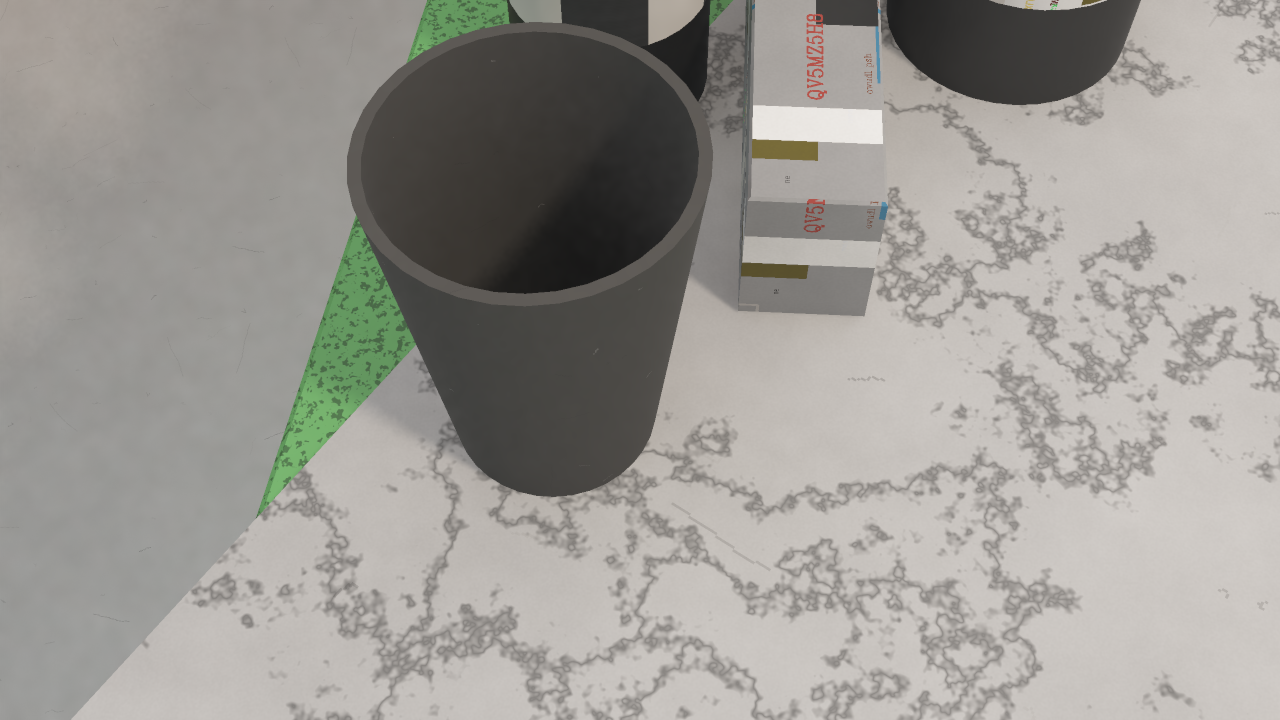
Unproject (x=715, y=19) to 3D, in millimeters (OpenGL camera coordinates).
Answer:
(24, 109, -487)

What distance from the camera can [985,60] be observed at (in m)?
0.453

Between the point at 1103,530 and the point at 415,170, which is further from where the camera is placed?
the point at 1103,530

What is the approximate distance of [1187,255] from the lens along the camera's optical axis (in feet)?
1.428

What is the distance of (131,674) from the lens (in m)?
0.369

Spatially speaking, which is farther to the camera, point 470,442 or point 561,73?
point 470,442

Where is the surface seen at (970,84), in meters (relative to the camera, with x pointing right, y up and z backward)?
(0.101, 0.084, -0.463)

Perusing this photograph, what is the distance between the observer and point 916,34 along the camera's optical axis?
46.5 centimetres

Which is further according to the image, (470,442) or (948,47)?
(948,47)

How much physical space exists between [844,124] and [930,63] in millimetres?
86

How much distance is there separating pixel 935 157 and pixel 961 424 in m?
0.092

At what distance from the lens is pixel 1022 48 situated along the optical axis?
0.446 metres

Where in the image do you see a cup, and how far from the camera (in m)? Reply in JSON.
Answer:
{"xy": [537, 210], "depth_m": 0.383}

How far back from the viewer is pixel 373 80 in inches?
52.52

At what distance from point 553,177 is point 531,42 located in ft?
0.138

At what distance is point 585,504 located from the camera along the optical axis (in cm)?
39.4

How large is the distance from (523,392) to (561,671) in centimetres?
7.6

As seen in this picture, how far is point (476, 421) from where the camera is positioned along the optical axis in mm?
362
